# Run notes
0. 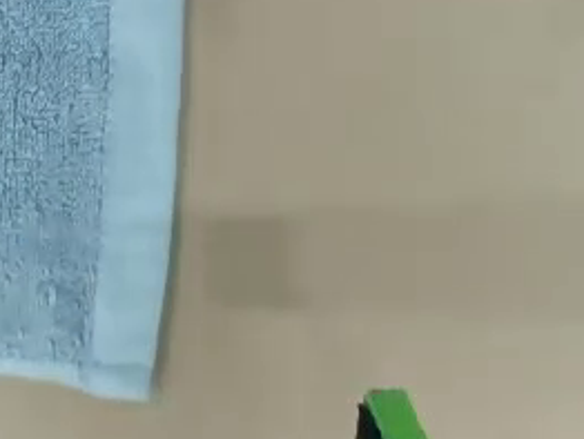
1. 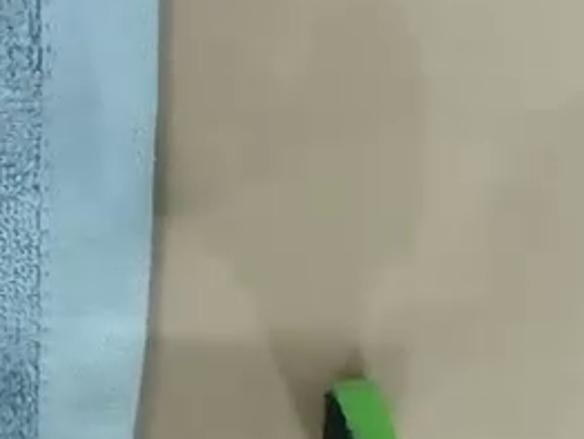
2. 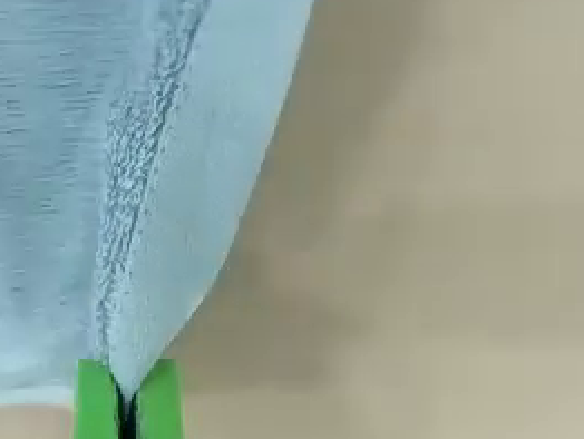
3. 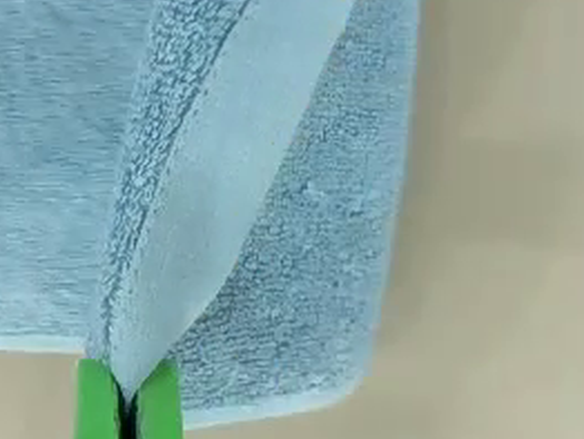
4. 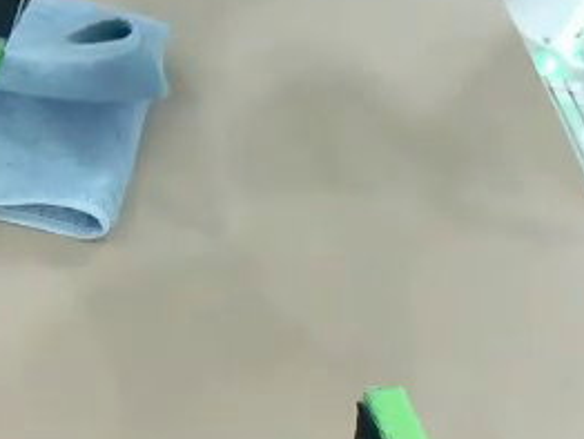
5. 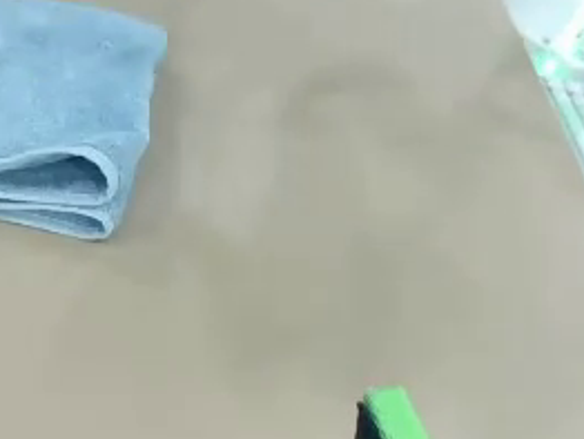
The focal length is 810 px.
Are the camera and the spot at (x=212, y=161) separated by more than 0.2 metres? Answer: Yes.
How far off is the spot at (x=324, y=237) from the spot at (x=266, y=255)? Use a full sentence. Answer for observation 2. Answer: Measured in 3D, the distance from the spot at (x=266, y=255) to the spot at (x=324, y=237) is 0.014 metres.
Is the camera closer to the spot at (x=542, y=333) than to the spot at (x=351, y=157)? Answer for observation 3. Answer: No.
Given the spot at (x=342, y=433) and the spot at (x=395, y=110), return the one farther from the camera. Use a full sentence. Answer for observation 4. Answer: Between the spot at (x=342, y=433) and the spot at (x=395, y=110), the one lying at greater depth is the spot at (x=395, y=110).
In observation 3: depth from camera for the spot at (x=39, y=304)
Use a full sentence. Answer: Seen from the camera, the spot at (x=39, y=304) lies at a depth of 0.251 metres.
